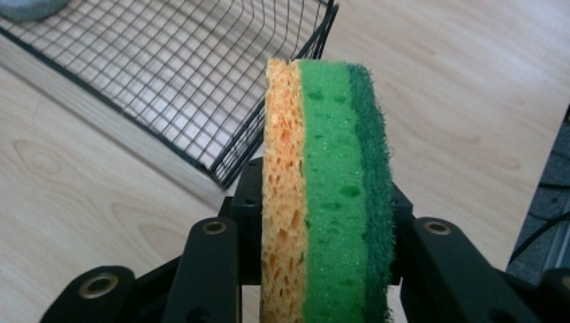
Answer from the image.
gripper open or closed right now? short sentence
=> It's closed on the item between its jaws.
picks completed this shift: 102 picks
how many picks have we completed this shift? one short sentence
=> 102 picks have been completed this shift.
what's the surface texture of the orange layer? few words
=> porous, full of small holes
Work out whether the spot at pixel (46, 141) or the sponge located at (327, 187) is the more distant one.
=> The spot at pixel (46, 141) is further away.
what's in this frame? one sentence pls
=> A black gripper holds an orange and green layered sponge above a pale wood-grain surface, with a dark wire mesh basket at the upper left.
